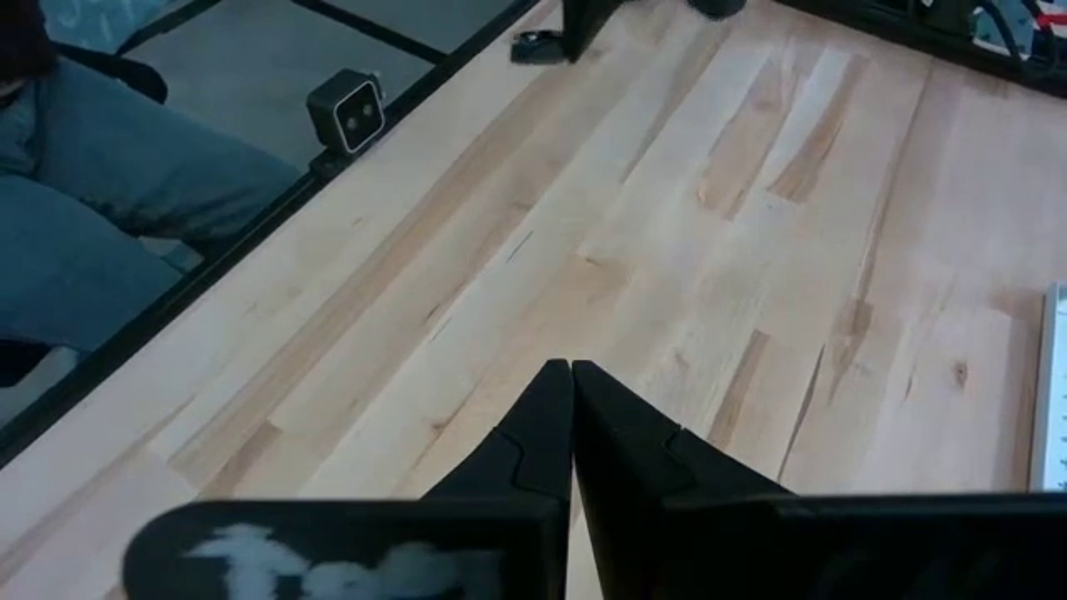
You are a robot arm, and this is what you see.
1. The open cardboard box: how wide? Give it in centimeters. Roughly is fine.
open cardboard box not found
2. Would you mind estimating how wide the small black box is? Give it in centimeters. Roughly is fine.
5 cm
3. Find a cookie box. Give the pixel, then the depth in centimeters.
no cookie box in view
